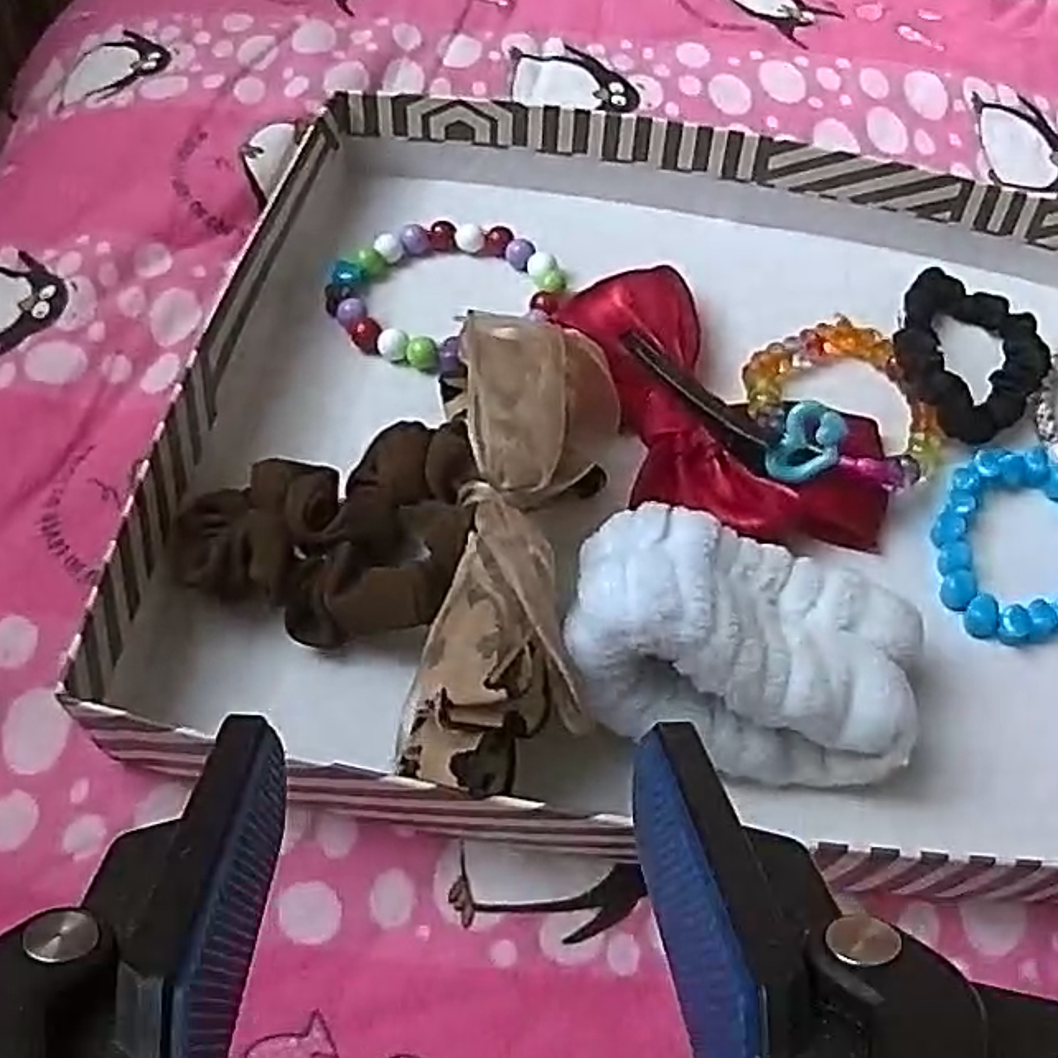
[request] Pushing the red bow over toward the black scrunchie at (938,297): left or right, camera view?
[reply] right
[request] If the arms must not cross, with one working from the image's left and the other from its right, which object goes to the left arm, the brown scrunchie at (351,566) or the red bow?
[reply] the brown scrunchie
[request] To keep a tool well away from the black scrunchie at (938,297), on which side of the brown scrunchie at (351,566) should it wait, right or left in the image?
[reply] left
